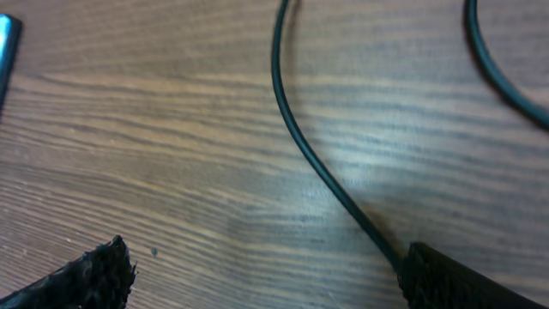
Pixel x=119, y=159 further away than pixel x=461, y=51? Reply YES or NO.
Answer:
YES
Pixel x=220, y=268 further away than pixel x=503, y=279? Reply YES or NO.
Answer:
YES
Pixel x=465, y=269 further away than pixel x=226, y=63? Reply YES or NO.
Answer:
NO
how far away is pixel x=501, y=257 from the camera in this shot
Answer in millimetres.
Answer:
111 millimeters
